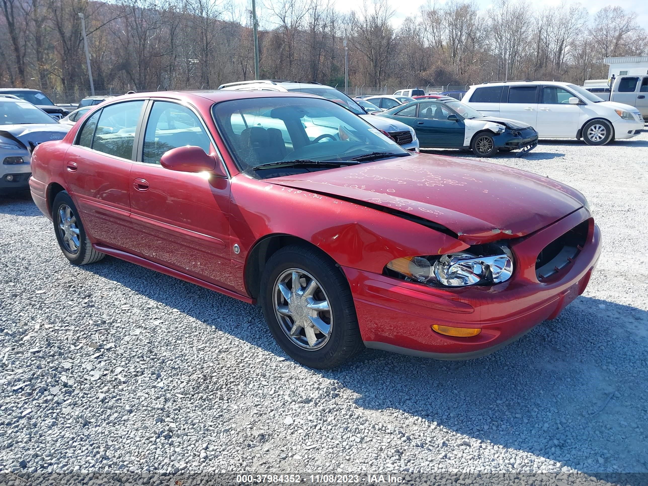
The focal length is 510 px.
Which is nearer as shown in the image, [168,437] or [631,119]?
[168,437]

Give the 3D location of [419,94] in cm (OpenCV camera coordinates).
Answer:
(676, -1057, 3594)

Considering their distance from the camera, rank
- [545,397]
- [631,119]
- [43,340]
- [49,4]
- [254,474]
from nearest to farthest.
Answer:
[254,474]
[545,397]
[43,340]
[631,119]
[49,4]

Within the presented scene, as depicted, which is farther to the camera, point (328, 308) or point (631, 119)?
point (631, 119)

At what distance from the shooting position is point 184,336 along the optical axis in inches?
138

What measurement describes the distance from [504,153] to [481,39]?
2521 inches

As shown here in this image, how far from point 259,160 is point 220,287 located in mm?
909

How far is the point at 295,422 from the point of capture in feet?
8.46

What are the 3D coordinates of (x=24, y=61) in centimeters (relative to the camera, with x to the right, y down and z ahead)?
(-2769, -1681, 4675)

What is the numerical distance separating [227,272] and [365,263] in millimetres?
1146

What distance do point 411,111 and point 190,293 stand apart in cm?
1040

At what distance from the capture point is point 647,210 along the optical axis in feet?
21.6

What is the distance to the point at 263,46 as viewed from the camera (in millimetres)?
56219

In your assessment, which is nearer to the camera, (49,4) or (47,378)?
(47,378)

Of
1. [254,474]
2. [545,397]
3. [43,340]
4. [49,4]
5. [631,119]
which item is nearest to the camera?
[254,474]

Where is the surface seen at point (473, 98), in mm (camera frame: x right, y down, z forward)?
(4432, -4304, 15047)

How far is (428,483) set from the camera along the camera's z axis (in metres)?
2.15

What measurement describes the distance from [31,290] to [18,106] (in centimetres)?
662

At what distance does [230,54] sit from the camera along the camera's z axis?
52062 mm

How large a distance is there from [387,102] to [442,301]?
21.9m

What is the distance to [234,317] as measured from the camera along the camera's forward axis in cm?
379

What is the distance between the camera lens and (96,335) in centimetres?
353

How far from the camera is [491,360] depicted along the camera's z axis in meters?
3.11
